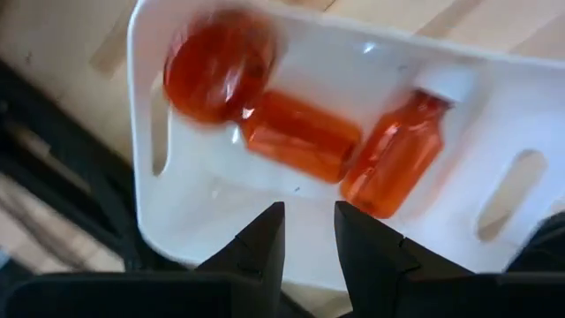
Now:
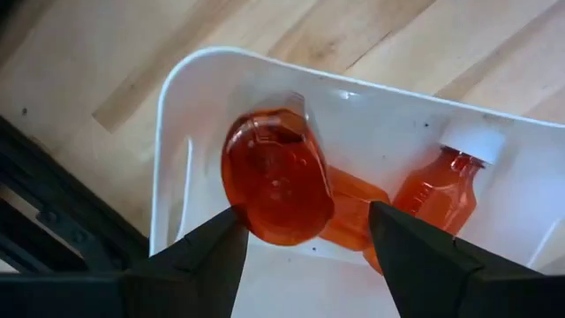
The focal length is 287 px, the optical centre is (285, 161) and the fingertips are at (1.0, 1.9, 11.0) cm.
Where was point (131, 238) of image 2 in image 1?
[127, 175]
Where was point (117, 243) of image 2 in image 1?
[117, 180]
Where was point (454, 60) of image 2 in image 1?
[426, 3]
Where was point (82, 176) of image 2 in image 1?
[85, 120]
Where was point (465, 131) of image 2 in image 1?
[438, 73]
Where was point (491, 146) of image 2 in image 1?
[462, 86]
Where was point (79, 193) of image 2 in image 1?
[84, 135]
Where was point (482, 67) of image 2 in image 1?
[454, 12]
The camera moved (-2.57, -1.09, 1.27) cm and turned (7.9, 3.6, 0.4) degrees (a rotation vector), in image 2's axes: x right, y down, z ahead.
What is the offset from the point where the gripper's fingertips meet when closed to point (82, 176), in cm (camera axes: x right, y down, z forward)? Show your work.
Same point in image 1: (85, 120)
Lens distortion: small
With the camera's turn undone = (85, 120) rotated by (-7.9, -3.6, -0.4) degrees = (59, 160)
Parallax in x = 59 − 82 = -23 px
Pixels from centre = 59 − 285 = -226 px
Depth = (focal length × move right − pixels from centre × move ahead) / parallax = (287 × (-2.57) − (-226) × 1.27) / (-23) = (-737.59 − (-287.02)) / (-23) = -450.57 / (-23) = 19.6 cm
Right of the camera = (x − centre x) × depth / focal length = (82 − 285) × 19.6 / 287 = -13.9 cm
Down from the camera = (y − centre y) × depth / focal length = (176 − 161) × 19.6 / 287 = 1.0 cm
Offset = (right, down, depth) − fingertips = (-13.9, 1.0, 19.6) − (1.0, 1.9, 11.0) = (-14.9, -0.9, 8.6) cm
Between the fingers? no
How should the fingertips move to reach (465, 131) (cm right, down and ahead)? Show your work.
Same point in image 1: (438, 73)
Lens distortion: small
With the camera's turn undone = (438, 73) rotated by (-7.9, -3.6, -0.4) degrees = (411, 116)
Parallax in x = 411 − 465 = -54 px
Pixels from centre = 411 − 285 = 126 px
Depth = (focal length × move right − pixels from centre × move ahead) / parallax = (287 × (-2.57) − 126 × 1.27) / (-54) = (-737.59 − 160.02) / (-54) = -897.61 / (-54) = 16.6 cm
Right of the camera ≈ 10.6 cm
Down from the camera ≈ -1.8 cm
Offset = (right, down, depth) − fingertips = (10.6, -1.8, 16.6) − (1.0, 1.9, 11.0) = (9.6, -3.7, 5.6) cm
Between the fingers? no
